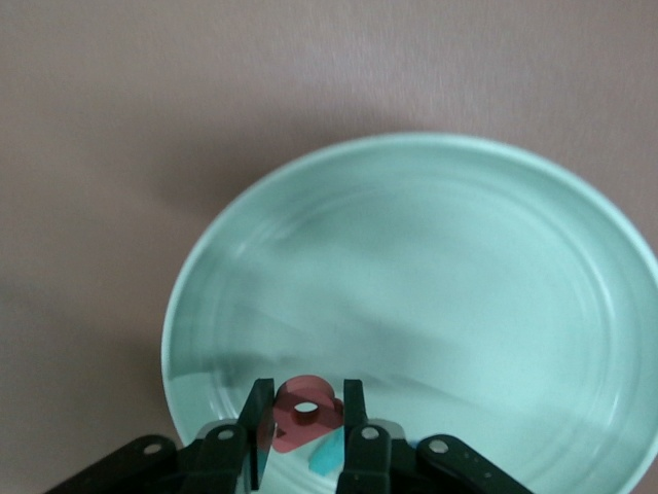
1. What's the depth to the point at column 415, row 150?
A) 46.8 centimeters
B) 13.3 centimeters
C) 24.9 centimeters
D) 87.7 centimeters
B
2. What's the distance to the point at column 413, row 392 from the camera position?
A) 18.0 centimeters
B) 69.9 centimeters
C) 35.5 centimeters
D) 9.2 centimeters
A
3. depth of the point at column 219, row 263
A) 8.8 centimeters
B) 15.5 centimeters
B
